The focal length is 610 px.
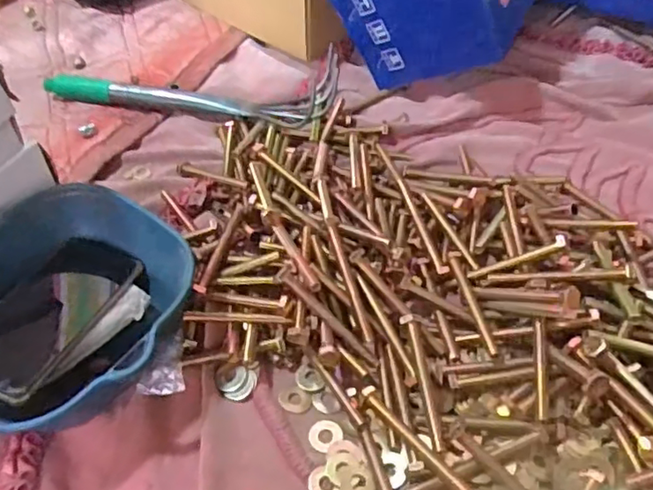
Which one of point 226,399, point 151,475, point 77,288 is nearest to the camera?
point 151,475

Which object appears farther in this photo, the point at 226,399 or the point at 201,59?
the point at 201,59

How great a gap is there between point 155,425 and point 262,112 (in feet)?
1.193

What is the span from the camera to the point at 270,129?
0.654 metres

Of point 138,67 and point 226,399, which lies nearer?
point 226,399

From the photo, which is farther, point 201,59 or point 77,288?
point 201,59

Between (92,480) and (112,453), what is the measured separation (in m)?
0.022

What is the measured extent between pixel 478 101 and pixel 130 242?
1.338 ft

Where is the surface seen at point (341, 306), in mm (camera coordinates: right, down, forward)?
(12, 49, 485)

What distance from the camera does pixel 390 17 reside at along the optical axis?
64.9cm

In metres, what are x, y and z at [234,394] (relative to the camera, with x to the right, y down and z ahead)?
(-0.070, 0.113, 0.456)

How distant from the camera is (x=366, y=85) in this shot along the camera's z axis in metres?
0.746

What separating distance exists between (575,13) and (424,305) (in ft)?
1.715

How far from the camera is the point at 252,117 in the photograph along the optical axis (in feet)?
2.206

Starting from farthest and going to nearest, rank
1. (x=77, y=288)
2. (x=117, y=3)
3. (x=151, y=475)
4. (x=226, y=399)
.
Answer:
1. (x=117, y=3)
2. (x=77, y=288)
3. (x=226, y=399)
4. (x=151, y=475)

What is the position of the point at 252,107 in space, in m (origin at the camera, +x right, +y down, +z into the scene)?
(-0.083, -0.153, 0.671)

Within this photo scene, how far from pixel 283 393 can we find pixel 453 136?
34.6 cm

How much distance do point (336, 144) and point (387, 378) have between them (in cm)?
27.6

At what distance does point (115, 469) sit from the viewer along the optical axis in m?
0.424

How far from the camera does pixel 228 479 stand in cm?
41.5

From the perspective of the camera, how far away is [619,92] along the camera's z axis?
690 millimetres

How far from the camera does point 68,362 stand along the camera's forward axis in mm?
434

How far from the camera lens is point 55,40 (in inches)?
30.73
